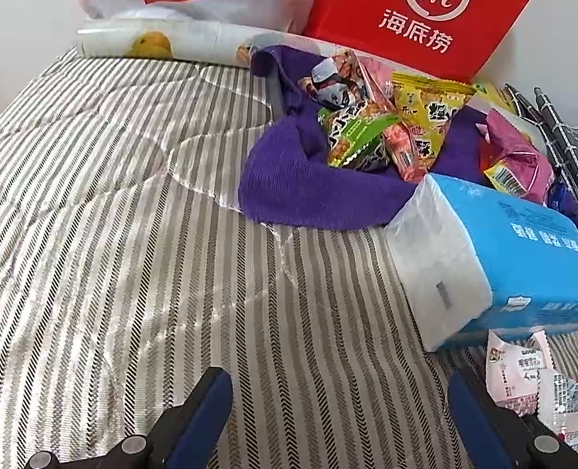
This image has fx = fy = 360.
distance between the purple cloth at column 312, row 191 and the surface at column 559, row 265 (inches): 5.8
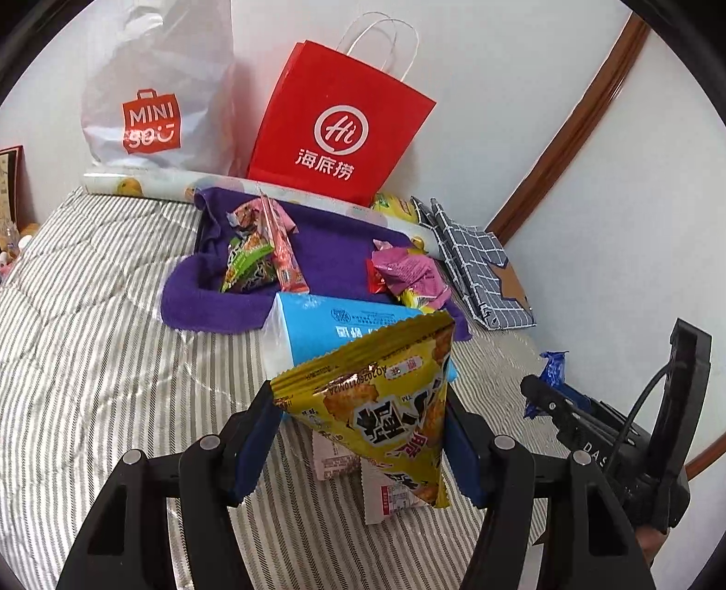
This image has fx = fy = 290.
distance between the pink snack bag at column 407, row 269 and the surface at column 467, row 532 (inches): 11.1
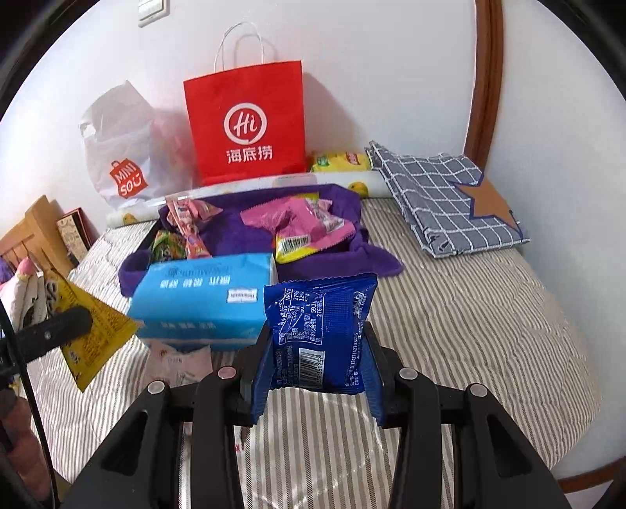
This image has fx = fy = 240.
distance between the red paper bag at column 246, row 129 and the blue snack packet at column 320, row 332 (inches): 16.9
